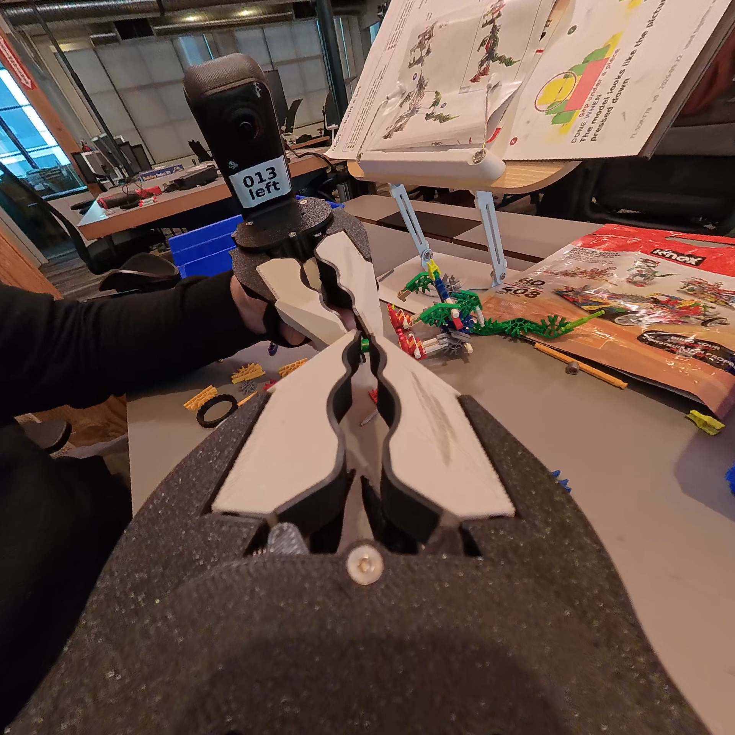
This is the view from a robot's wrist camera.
Which is the closer of the two, the surface at <204, 550> or the surface at <454, 36>? Reply in plain English. The surface at <204, 550> is closer to the camera.
The surface at <414, 301> or the surface at <103, 270>: which one is farther away from the camera? Reply in plain English. The surface at <103, 270>, it's more distant.
Checking: how far is the surface at <592, 211> from my camera right now, in centimeters? Reply in plain English. 125.6 cm, roughly.
Let me know the depth of the surface at <263, 275>. In centimeters, please. Reply in plain English. Its depth is about 19.5 cm.
